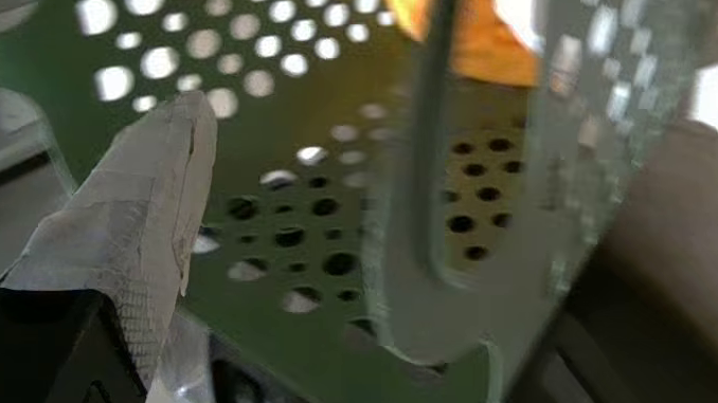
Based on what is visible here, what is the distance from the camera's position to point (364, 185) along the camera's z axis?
16.64 inches

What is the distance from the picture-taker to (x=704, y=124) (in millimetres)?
456

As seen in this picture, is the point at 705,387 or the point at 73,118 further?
the point at 705,387

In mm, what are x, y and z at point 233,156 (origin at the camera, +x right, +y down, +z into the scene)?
(-76, -29, 426)

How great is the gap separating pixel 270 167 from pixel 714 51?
0.977 ft

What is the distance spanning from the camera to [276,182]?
427mm

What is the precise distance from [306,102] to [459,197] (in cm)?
12.9

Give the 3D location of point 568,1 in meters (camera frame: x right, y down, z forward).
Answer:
(0.057, -0.055, 0.178)

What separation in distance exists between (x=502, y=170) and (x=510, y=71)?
0.099 meters

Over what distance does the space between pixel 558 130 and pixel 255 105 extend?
0.274m

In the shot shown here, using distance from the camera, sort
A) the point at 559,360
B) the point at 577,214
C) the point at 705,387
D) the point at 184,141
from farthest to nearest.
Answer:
the point at 705,387
the point at 559,360
the point at 577,214
the point at 184,141

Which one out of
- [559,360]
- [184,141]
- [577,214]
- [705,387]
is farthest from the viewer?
[705,387]

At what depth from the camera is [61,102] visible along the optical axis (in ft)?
1.177

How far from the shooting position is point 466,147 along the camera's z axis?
0.446 meters

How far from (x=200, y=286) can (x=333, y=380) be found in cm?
9.5

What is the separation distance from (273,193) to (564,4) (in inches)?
10.63

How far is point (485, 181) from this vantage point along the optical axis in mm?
412

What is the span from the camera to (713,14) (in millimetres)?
412

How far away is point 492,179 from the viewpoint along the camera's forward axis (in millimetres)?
413

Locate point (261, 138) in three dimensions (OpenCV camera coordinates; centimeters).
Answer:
(-6.1, -4.1, 43.8)

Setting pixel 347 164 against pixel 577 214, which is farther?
pixel 347 164

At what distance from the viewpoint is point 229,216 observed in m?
0.407
